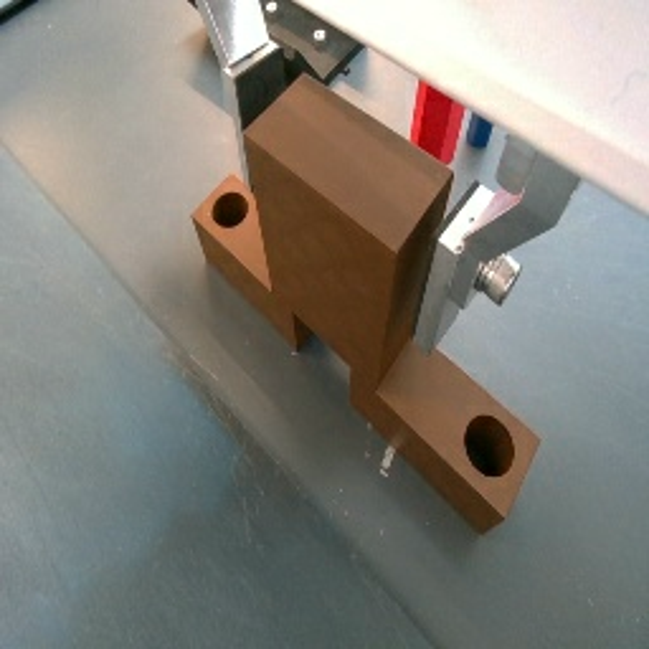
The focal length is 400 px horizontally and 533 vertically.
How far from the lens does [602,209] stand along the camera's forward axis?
238mm

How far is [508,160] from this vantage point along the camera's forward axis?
3.58 inches

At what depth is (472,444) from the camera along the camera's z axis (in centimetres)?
18.1

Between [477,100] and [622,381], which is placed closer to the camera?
[477,100]

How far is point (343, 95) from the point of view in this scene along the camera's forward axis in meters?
0.288

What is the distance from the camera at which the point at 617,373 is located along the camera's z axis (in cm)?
19.6

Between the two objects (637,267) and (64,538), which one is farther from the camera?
(637,267)

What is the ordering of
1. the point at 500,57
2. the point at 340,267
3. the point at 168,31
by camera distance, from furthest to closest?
the point at 168,31 > the point at 340,267 > the point at 500,57

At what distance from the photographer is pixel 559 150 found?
2.49 inches

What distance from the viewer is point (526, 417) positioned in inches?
7.47

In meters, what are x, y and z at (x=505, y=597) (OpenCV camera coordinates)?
(0.077, 0.084, 0.161)

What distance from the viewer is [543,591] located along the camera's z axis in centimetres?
16.1

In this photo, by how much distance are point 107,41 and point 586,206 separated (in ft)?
1.217

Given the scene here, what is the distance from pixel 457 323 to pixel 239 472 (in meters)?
0.127

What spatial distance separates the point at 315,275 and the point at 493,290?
6.4 centimetres

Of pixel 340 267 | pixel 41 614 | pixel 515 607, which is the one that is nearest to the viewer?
pixel 41 614

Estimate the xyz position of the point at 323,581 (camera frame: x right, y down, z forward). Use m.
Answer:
(0.002, 0.069, 0.140)

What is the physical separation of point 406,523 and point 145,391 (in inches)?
4.75

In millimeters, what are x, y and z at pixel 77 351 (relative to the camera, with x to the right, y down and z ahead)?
(-101, 9, 165)

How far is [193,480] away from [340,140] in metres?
0.104

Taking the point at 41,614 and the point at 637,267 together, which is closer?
the point at 41,614

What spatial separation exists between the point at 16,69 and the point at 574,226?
1.372ft

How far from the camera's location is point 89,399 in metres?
0.150
